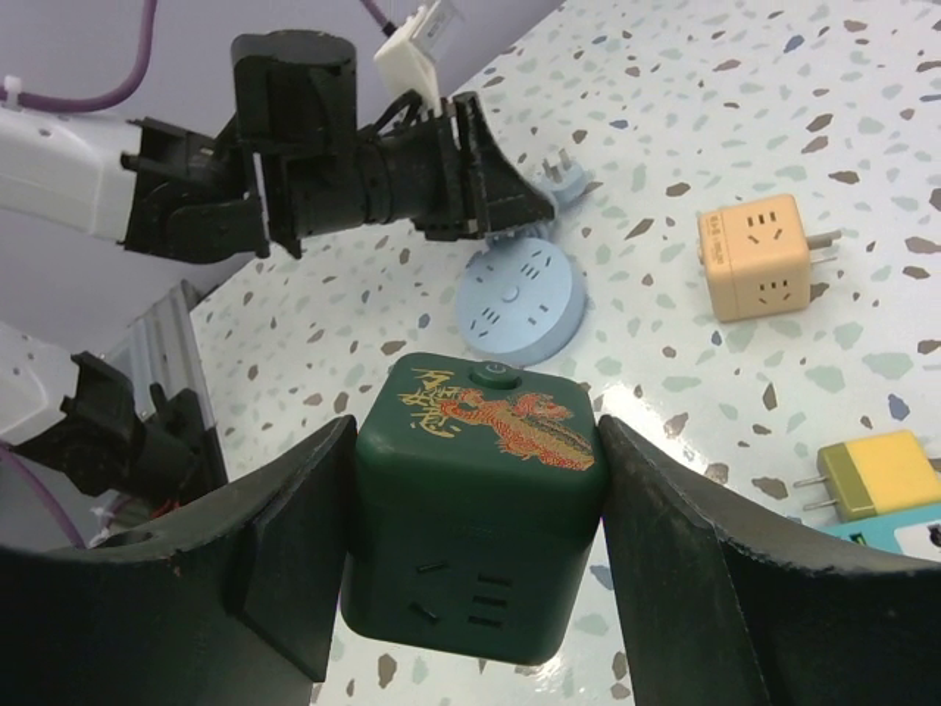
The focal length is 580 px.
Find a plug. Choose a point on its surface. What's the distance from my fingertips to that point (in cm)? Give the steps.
Where the fingertips would meet: at (476, 431), depth ~ 14.9 cm
Plug: at (756, 249), depth ~ 34.1 cm
Ahead = object depth - fingertip depth = 34.1 - 14.9 = 19.2 cm
Right of the fingertips ~ 16.4 cm
Down from the fingertips ~ -8.5 cm
Total distance = sqrt(ahead**2 + right**2 + down**2) = sqrt(19.2**2 + 16.4**2 + (-8.5)**2) = 26.6 cm
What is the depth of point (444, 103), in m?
0.39
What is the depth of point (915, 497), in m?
0.27
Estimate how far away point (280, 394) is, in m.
0.55
